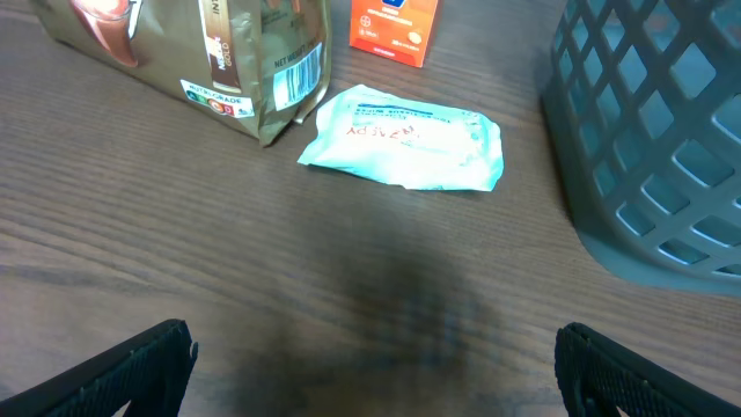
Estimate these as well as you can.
Is the orange box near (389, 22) sitting left or right of the fingertips? Answer in JSON.
Answer: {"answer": "right"}
In the wrist view, how should the gripper be shifted to sit in line with the light blue packet? Use centimetres. Answer in JSON. Use signs: + is left and up.
Answer: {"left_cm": -2.8, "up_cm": 0.5}
How far do you have to raise or lower the gripper, in its own frame, to point straight at the orange box? Use centimetres. Answer in JSON. Positive means up.
Answer: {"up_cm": 7.5}
Estimate how much forward motion is left before the fingertips come level with the orange box. Use centimetres. Answer in JSON.
Answer: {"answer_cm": 26.6}
